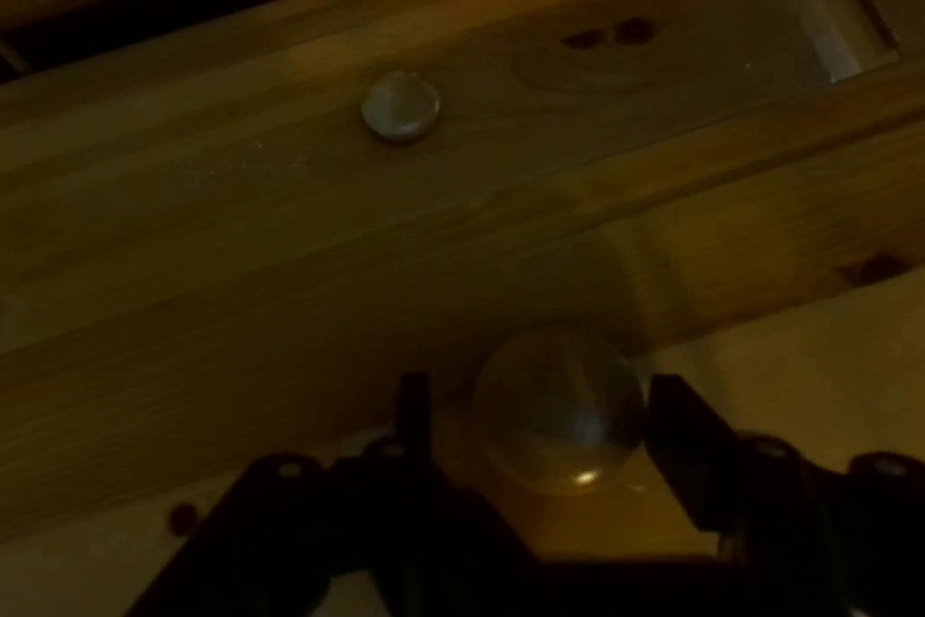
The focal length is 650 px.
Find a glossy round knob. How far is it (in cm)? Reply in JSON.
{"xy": [559, 415], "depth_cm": 17.7}
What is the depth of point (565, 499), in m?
0.19
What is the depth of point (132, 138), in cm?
39.2
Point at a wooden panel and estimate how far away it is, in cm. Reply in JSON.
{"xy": [203, 205], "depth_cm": 37.7}
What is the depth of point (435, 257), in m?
0.21
